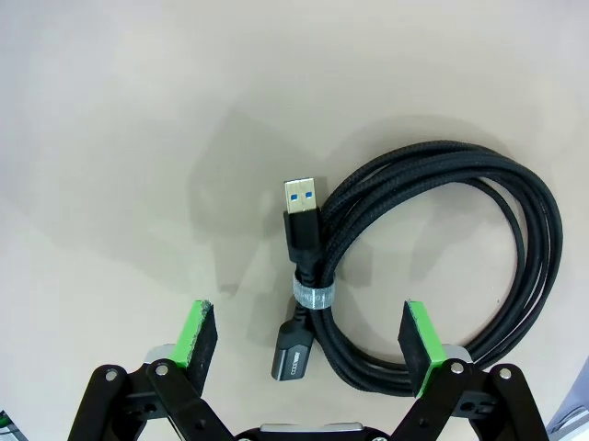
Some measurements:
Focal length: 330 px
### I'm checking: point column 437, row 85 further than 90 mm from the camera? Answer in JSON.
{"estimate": true}

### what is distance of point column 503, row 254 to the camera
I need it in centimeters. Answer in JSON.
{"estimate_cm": 15.6}

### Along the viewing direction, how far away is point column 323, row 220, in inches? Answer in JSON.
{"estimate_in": 5.3}

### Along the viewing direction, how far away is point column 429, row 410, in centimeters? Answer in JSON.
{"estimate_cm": 7.7}

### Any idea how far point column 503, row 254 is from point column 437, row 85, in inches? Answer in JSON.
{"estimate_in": 3.8}

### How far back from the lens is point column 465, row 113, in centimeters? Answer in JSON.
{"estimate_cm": 12.9}

